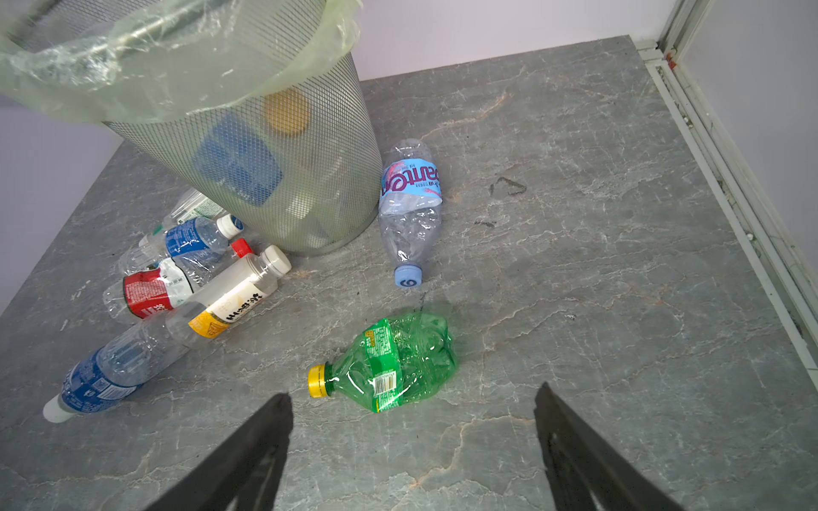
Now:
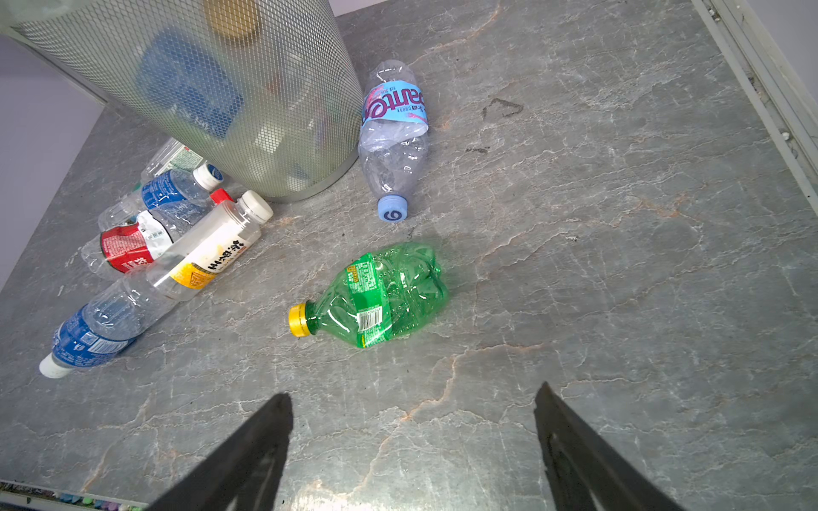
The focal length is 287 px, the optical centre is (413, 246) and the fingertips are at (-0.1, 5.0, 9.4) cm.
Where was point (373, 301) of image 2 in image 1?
[388, 366]
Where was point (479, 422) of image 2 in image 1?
[485, 493]
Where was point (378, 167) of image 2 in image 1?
[396, 236]
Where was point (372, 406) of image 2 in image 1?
[382, 471]
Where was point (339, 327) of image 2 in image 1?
[355, 389]
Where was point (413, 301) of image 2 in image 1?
[427, 370]
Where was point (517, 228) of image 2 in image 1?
[521, 302]
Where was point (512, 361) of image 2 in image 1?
[516, 433]
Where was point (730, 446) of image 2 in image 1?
out of view
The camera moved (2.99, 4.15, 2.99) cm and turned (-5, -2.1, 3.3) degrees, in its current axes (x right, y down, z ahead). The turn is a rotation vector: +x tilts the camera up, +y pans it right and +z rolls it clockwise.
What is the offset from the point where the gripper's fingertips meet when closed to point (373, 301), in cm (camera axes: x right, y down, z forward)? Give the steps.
Same point in image 1: (388, 366)
Lens distortion: small, but non-square pixels can throw off triangulation
Depth by eye ≈ 27.5 cm
Right of the camera ≈ -3.8 cm
Down from the camera ≈ 5.0 cm
Offset = (right, down, depth) − fingertips = (-3.8, 5.0, 27.5) − (-0.1, 5.0, 9.4) = (-3.7, 0.0, 18.1) cm
Would closing now pinch that exact spot? no
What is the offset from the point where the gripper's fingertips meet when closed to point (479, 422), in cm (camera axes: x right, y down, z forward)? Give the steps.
Same point in image 1: (485, 493)
Lens distortion: small, but non-square pixels can throw off triangulation
Depth by eye ≈ 24.5 cm
Right of the camera ≈ 5.7 cm
Down from the camera ≈ 14.1 cm
Offset = (right, down, depth) − fingertips = (5.7, 14.1, 24.5) − (-0.1, 5.0, 9.4) = (5.8, 9.1, 15.1) cm
Would closing now pinch that exact spot? no
